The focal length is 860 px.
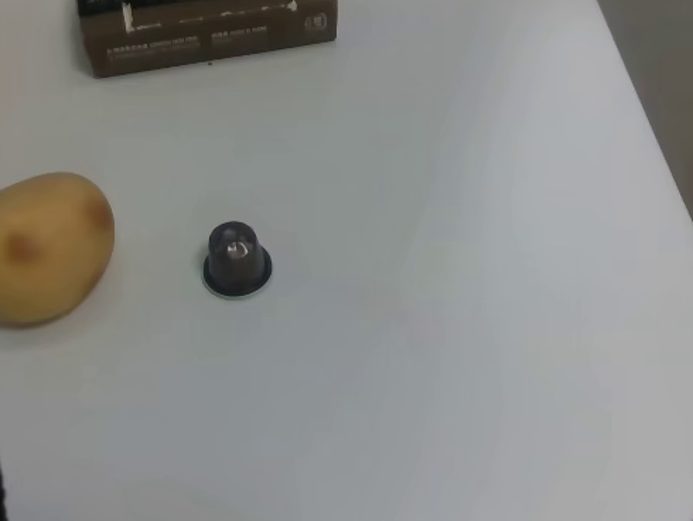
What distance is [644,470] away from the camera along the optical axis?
388 mm

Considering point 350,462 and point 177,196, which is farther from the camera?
point 177,196

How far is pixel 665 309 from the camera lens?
17.37 inches

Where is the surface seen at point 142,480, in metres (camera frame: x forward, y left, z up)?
(0.377, 0.089, -0.096)

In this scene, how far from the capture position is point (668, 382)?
1.363 feet

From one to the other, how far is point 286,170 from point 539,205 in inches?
5.65

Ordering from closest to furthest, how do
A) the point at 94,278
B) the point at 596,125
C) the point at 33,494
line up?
1. the point at 33,494
2. the point at 94,278
3. the point at 596,125

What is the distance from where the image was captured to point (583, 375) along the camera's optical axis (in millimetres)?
416

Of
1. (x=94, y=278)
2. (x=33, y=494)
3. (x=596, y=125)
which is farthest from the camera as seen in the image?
(x=596, y=125)

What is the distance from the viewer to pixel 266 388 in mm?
406

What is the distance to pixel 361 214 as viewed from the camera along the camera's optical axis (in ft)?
1.549

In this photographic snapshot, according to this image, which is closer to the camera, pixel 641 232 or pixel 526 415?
pixel 526 415

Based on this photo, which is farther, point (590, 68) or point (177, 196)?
point (590, 68)

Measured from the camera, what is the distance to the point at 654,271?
1.494 feet

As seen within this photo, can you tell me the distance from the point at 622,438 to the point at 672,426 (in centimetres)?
2.5

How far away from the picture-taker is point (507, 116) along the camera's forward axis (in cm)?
52.3

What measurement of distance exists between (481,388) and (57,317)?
210 millimetres

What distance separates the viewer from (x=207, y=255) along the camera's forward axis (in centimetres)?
44.9

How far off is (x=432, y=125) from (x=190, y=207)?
0.503ft

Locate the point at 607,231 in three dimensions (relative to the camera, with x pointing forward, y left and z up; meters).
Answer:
(0.471, -0.142, 0.016)

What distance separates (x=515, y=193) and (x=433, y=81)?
10.0 cm

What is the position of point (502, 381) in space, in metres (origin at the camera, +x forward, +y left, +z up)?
(0.413, -0.075, -0.058)

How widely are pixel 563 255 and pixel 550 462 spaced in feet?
0.391
